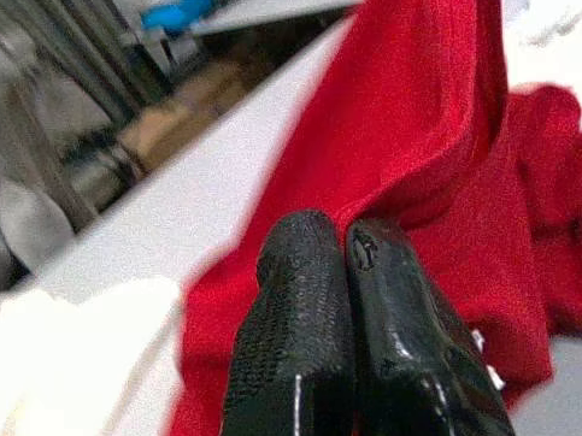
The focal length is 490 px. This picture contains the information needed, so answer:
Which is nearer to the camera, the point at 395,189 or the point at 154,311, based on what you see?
the point at 395,189

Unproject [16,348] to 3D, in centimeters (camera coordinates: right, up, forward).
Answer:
(-28.0, -13.3, 50.5)

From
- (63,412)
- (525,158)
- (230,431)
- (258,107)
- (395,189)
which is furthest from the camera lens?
(258,107)

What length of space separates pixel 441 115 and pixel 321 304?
0.064 m

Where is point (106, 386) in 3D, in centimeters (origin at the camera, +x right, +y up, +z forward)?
(-14.4, -13.1, 38.7)

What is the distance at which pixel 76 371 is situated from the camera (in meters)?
0.416

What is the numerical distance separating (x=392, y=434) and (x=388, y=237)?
30mm

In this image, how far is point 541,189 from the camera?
22.7 centimetres

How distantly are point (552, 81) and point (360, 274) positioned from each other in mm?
369

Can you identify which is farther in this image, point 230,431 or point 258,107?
point 258,107

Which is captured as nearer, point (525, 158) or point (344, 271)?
point (344, 271)

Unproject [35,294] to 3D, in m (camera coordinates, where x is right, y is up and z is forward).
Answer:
(-0.312, -0.093, 0.604)

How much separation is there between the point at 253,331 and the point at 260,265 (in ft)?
0.051

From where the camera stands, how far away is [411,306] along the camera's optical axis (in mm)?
65

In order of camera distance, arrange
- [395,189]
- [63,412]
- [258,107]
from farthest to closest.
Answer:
[258,107], [63,412], [395,189]

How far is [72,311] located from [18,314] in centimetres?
7.9

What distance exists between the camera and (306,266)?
0.071 metres

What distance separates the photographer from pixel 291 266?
0.072 m

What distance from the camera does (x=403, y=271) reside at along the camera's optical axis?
7.0 cm

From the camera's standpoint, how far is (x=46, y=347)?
469 millimetres

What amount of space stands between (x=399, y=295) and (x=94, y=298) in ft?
1.687

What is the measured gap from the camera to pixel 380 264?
0.236 feet

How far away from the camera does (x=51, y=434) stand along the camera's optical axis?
0.376m
